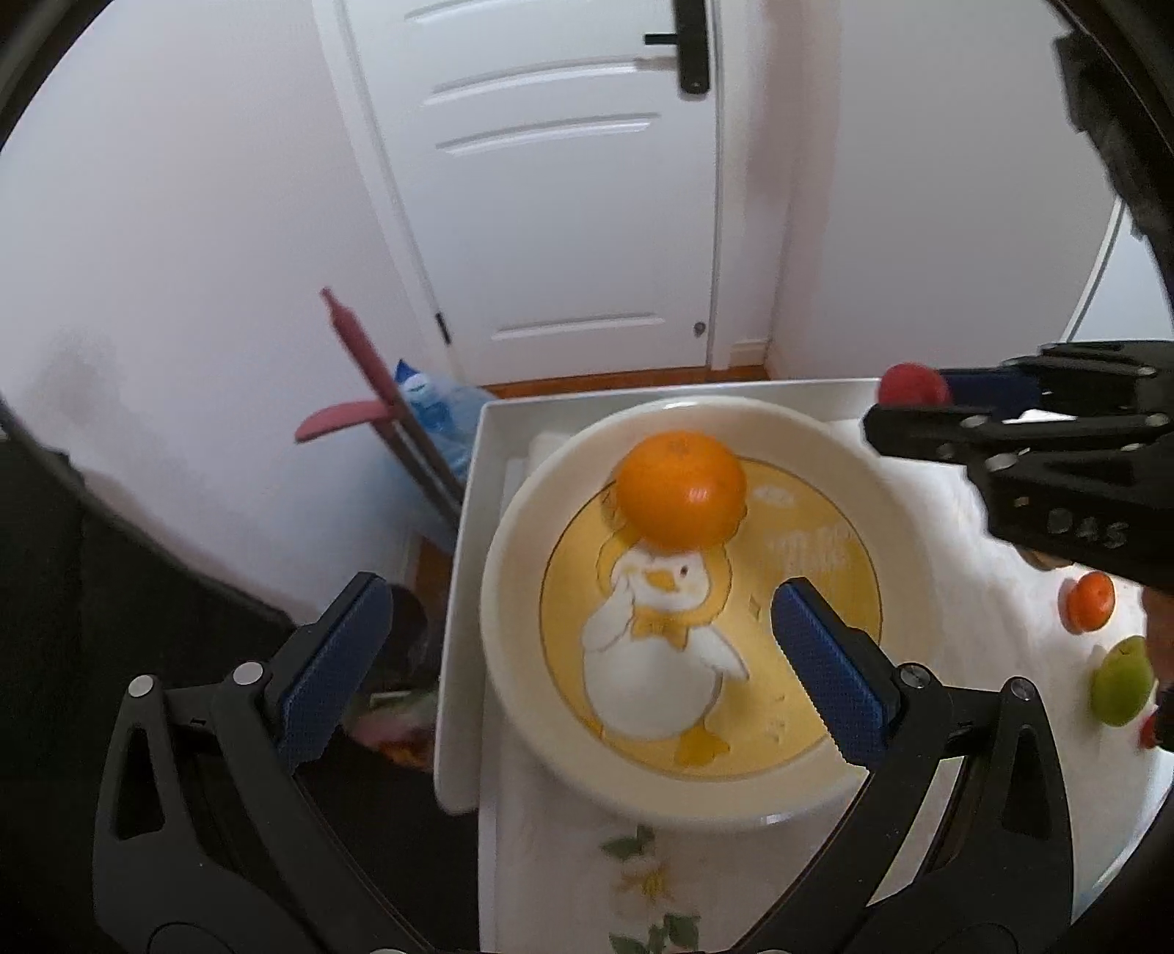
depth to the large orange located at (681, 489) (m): 0.18
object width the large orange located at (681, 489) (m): 0.06
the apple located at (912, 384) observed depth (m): 0.13
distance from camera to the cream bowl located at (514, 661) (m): 0.16
